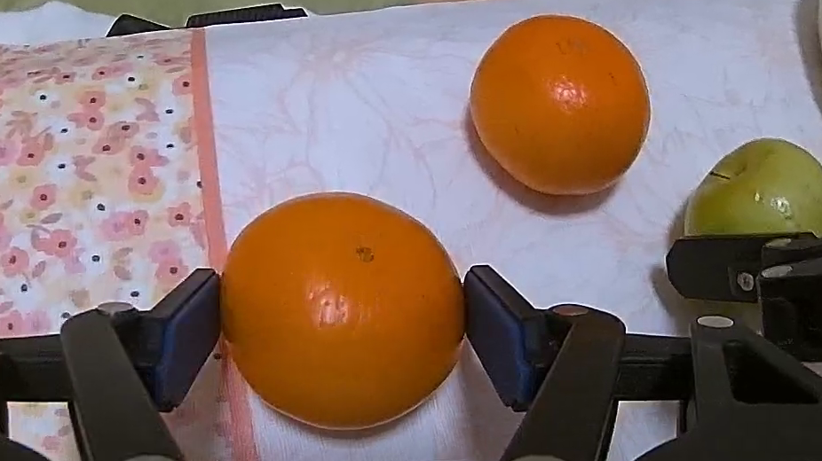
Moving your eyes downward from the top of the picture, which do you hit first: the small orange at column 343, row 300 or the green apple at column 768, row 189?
the green apple
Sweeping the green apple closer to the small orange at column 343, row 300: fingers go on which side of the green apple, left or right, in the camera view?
right
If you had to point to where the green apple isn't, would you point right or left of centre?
left
